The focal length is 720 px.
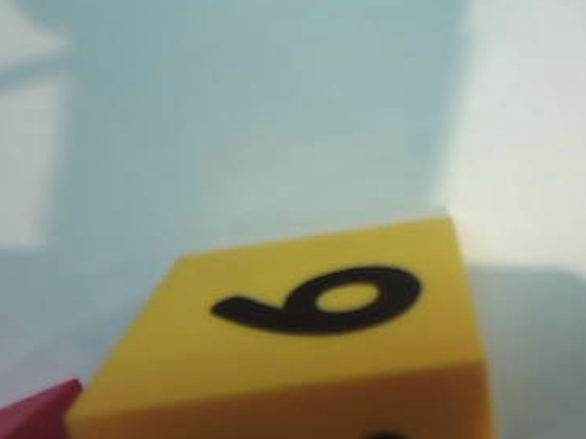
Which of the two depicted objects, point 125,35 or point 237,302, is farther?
point 125,35

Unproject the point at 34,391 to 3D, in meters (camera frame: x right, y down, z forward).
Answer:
(-0.053, 0.036, 0.160)

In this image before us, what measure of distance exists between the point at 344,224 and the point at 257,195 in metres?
0.02

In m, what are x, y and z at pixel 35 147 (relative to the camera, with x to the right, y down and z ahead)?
(-0.048, -0.014, 0.147)

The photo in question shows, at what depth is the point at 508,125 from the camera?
0.12m

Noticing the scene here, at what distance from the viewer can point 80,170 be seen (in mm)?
146

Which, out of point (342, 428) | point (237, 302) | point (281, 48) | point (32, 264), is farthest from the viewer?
point (32, 264)

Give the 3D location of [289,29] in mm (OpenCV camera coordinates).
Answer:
(0, -34, 131)

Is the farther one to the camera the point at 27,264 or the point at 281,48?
the point at 27,264

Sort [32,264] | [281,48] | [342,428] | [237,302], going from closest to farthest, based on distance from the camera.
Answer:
1. [342,428]
2. [237,302]
3. [281,48]
4. [32,264]

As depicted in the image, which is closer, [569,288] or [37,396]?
[569,288]

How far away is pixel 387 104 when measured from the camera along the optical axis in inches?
5.09

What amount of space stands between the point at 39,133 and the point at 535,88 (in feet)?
0.30

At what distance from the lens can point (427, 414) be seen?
0.265 feet

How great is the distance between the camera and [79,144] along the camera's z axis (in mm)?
145

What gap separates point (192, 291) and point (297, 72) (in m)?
0.04

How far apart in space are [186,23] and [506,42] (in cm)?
5.7

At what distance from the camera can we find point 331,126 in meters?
0.13

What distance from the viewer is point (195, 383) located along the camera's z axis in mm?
86

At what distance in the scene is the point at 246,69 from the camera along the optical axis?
134 mm

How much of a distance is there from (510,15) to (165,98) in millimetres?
64

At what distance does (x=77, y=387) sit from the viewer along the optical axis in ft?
0.51

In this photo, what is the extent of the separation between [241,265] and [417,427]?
5.4 cm
